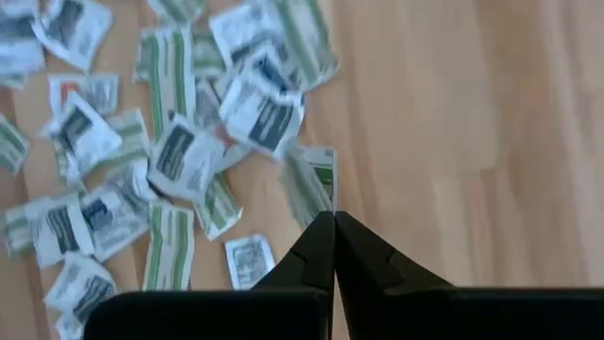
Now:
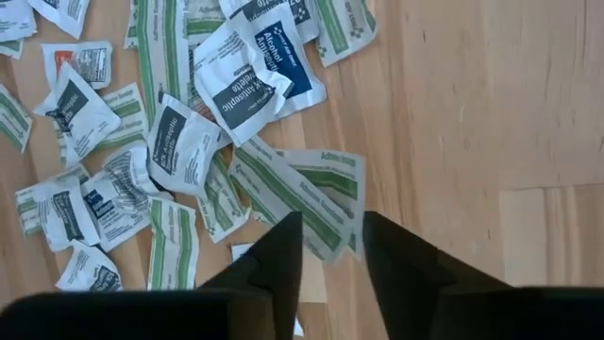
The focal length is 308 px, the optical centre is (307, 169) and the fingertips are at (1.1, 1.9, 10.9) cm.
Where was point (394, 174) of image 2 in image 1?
[357, 173]
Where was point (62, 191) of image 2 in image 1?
[60, 205]
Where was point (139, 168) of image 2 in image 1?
[141, 180]
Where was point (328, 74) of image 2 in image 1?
[306, 99]
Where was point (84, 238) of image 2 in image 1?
[79, 249]
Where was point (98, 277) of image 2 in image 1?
[90, 287]
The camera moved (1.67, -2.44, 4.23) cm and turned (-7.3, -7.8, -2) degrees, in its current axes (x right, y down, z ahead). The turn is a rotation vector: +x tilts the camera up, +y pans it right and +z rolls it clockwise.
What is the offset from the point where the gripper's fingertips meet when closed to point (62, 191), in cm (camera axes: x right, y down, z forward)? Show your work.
In image 1: (60, 205)
Lens distortion: small
Without the rotation = (60, 205) rotated by (7.3, 7.8, 2) degrees = (123, 157)
Disparity in x = 123 − 62 = 61 px
Pixels from centre = 123 − 307 = -184 px
Depth = (focal length × move right − pixels from centre × move ahead) ÷ disparity = (308 × 1.67 − (-184) × 4.23) ÷ 61 = (514.36 − (-778.32)) ÷ 61 = 1292.68 ÷ 61 = 21.2 cm
Right of the camera ≈ -17.1 cm
Down from the camera ≈ 1.5 cm
Offset = (right, down, depth) − fingertips = (-17.1, 1.5, 21.2) − (1.1, 1.9, 10.9) = (-18.2, -0.4, 10.3) cm
Between the fingers? no
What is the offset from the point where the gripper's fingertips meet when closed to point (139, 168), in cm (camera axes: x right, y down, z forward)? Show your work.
In image 1: (141, 180)
Lens distortion: small
Without the rotation = (141, 180) rotated by (7.3, 7.8, 2) degrees = (192, 136)
Disparity in x = 192 − 139 = 53 px
Pixels from centre = 192 − 307 = -115 px
Depth = (focal length × move right − pixels from centre × move ahead) ÷ disparity = (308 × 1.67 − (-115) × 4.23) ÷ 53 = (514.36 − (-486.45)) ÷ 53 = 1000.81 ÷ 53 = 18.9 cm
Right of the camera = (x − centre x) × depth ÷ focal length = (139 − 307) × 18.9 ÷ 308 = -10.3 cm
Down from the camera = (y − centre y) × depth ÷ focal length = (168 − 169) × 18.9 ÷ 308 = -0.1 cm
Offset = (right, down, depth) − fingertips = (-10.3, -0.1, 18.9) − (1.1, 1.9, 10.9) = (-11.4, -2.0, 8.0) cm
Between the fingers? no
